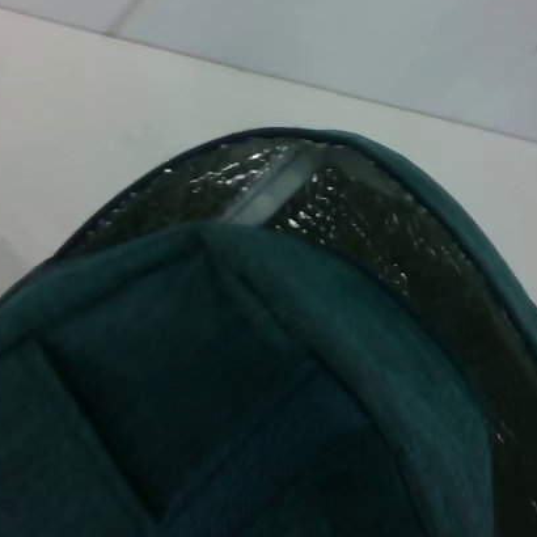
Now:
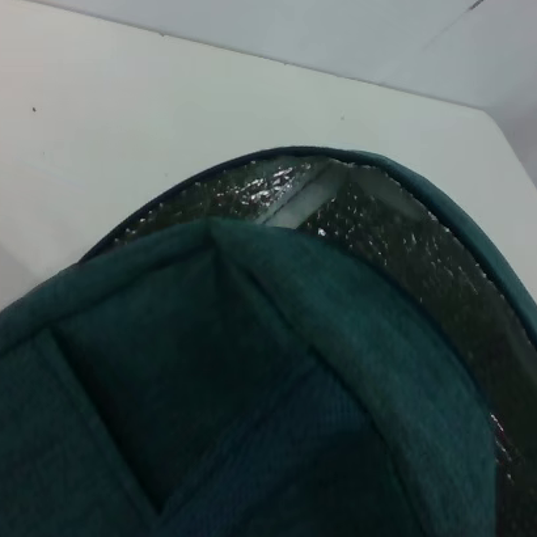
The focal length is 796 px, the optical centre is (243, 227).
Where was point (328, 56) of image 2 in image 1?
[396, 92]
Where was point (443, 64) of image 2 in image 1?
[508, 101]
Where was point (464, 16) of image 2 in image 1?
[531, 55]
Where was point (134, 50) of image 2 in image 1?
[216, 85]
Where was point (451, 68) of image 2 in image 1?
[516, 104]
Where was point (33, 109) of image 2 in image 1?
[128, 139]
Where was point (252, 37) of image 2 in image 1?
[325, 73]
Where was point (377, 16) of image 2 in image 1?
[446, 54]
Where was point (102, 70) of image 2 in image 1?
[188, 103]
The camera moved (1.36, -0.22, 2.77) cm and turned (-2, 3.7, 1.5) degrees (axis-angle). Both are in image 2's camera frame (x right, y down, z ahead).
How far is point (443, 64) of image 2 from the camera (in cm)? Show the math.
In image 1: (508, 101)
Lens distortion: small
With the camera's turn undone = (508, 101) rotated by (2, -3.7, -1.5) degrees = (450, 69)
Shift in x = 450 − 443 = 7 px, too small to triangulate
Depth ≈ 72.6 cm
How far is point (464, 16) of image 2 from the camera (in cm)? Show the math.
In image 1: (531, 55)
Lens distortion: small
With the camera's turn undone = (531, 55) rotated by (2, -3.7, -1.5) degrees = (471, 23)
Shift in x = 471 − 464 = 7 px, too small to triangulate
Depth ≈ 65.7 cm
